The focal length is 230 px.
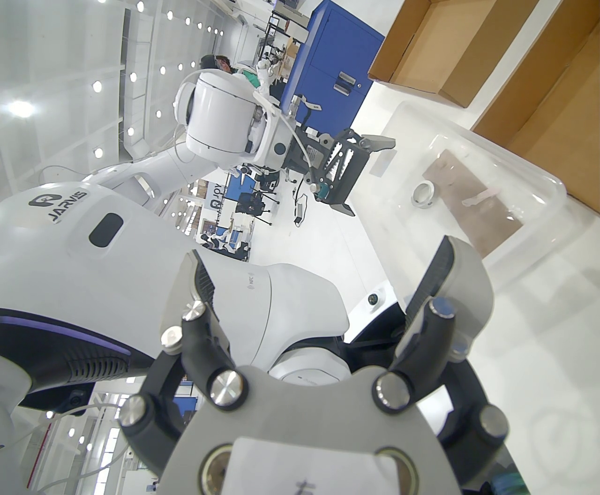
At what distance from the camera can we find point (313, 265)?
229.3 centimetres

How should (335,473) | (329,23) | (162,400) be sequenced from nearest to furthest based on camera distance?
(335,473)
(162,400)
(329,23)

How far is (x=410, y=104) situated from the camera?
352 mm

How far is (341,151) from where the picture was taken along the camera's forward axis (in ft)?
0.766

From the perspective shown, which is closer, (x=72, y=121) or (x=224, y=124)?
(x=224, y=124)

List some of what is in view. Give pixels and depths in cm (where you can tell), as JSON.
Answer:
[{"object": "metal ring", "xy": [424, 194]}, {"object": "pale strip", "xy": [480, 196], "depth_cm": 31.5}, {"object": "brown cardboard sheet", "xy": [488, 220], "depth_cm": 29.9}, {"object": "clear plastic bin", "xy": [558, 188]}, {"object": "white desk", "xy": [539, 338], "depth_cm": 22.3}]

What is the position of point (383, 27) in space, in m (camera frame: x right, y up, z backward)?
(0.736, 2.042, -2.088)

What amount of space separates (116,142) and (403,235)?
603.6 centimetres

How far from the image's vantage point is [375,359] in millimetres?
819

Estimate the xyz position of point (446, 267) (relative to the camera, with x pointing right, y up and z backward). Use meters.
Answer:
(0.053, -0.012, -0.086)

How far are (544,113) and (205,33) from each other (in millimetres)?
8130

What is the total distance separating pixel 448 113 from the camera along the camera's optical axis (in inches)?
15.57

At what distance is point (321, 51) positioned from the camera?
124.3cm

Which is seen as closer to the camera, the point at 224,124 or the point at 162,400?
the point at 162,400

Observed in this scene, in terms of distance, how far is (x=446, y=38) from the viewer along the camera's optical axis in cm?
43.5

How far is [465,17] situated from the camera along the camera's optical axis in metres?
0.399

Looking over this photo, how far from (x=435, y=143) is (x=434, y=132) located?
0.020 m

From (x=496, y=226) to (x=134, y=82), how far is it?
245.57 inches
